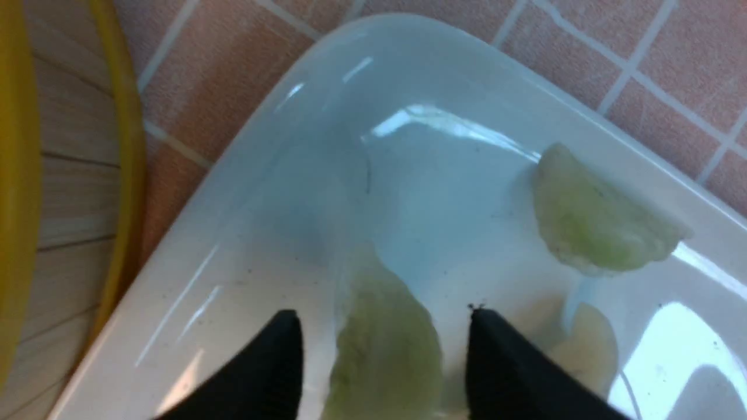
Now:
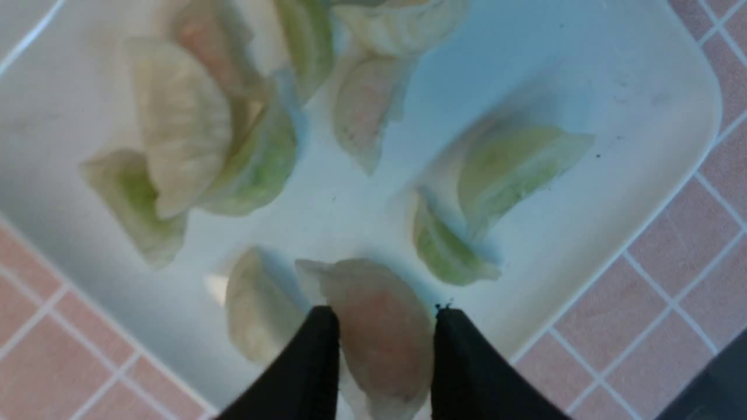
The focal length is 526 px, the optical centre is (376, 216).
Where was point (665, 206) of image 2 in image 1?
out of view
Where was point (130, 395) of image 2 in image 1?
out of view
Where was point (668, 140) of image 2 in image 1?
out of view
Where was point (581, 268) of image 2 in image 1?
out of view
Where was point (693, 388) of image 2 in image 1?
out of view
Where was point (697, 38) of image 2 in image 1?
out of view
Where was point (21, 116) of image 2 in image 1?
out of view
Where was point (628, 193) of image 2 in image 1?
out of view
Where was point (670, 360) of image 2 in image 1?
out of view
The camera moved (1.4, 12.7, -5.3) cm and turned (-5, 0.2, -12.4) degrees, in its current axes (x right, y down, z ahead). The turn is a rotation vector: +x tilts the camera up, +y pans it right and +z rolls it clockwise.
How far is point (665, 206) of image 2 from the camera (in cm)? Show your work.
In image 1: out of view, so can't triangulate
Estimated depth: about 23.9 cm
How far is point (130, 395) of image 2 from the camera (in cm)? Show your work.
In image 1: out of view, so can't triangulate
Estimated depth: about 22.4 cm
